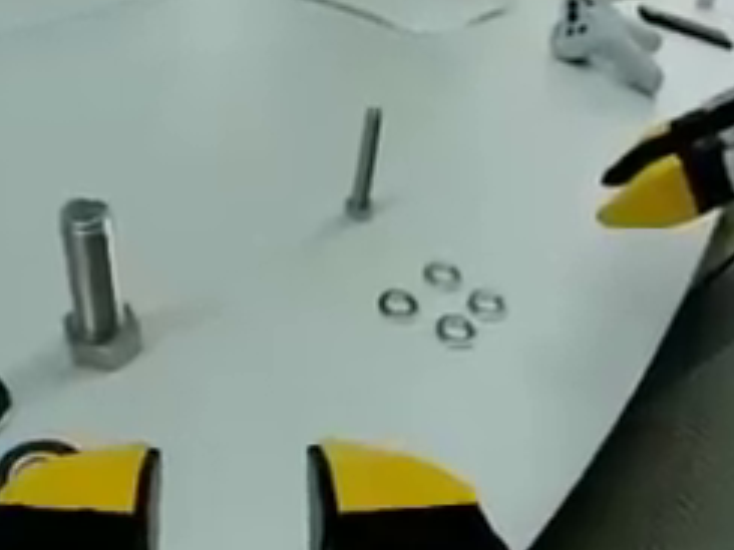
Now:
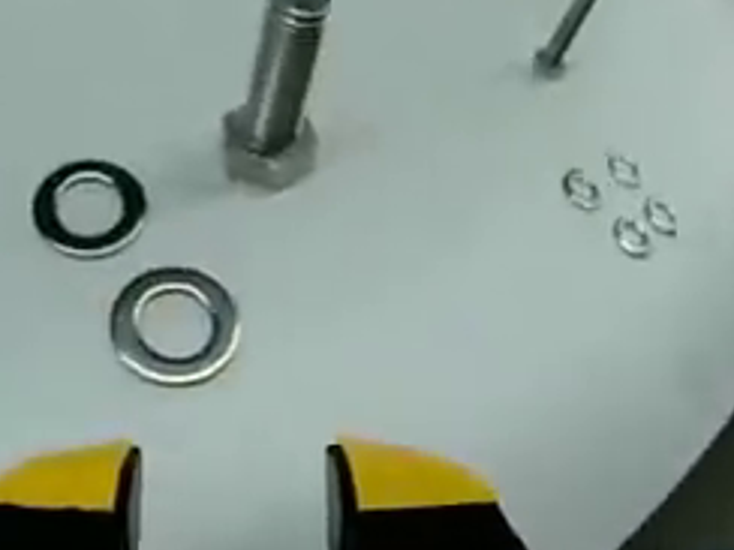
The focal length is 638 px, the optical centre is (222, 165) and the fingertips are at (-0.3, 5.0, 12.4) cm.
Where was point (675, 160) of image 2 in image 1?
[497, 251]
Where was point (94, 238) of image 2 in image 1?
out of view
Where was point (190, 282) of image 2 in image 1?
[50, 450]
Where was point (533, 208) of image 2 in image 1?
[352, 333]
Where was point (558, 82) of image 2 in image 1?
[371, 220]
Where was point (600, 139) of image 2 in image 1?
[417, 256]
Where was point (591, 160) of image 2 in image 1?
[407, 278]
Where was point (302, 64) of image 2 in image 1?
[101, 265]
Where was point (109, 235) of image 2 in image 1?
out of view
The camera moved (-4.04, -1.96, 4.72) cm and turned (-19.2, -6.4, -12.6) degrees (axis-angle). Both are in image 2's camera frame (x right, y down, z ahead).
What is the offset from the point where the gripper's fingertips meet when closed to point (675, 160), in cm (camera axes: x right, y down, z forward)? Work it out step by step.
Match in image 1: (497, 251)
Lens distortion: too large to triangulate
Depth by eye: about 25.4 cm
Right of the camera: about 22.1 cm
Down from the camera: about -0.2 cm
From the fingertips = (right, down, depth) - fingertips = (22.1, -0.2, 25.4) - (-0.3, 5.0, 12.4) = (22.4, -5.2, 13.0) cm
If I closed now, would that point be between the fingertips? no
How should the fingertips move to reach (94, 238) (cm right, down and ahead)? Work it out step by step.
Match in image 1: out of view, so can't triangulate
Depth by eye: about 19.3 cm
Right of the camera = (x - centre x) * depth / focal length = (94 - 222) * 19.3 / 638 = -3.9 cm
Down from the camera = (y - centre y) * depth / focal length = (238 - 165) * 19.3 / 638 = 2.2 cm
From the fingertips = (right, down, depth) - fingertips = (-3.9, 2.2, 19.3) - (-0.3, 5.0, 12.4) = (-3.6, -2.8, 6.9) cm
If I closed now, would that point be between the fingertips? no
